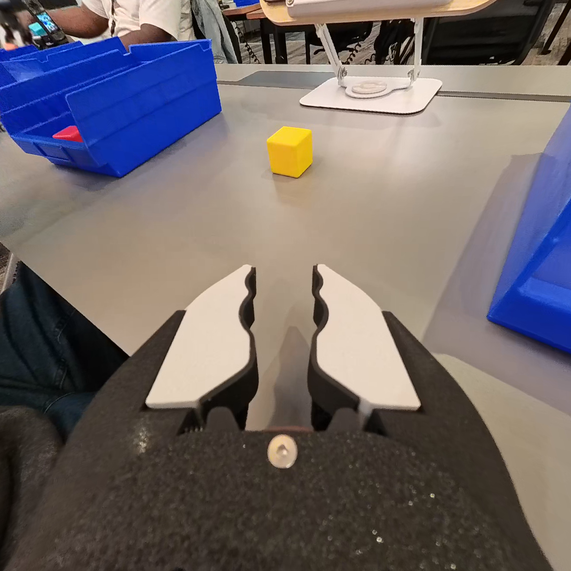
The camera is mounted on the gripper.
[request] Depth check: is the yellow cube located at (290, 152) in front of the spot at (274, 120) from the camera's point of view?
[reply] Yes
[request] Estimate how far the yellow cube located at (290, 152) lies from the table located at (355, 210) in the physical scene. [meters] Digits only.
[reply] 0.108
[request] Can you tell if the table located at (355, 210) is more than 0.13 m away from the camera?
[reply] Yes
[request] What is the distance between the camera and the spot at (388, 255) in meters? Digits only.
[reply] 0.210
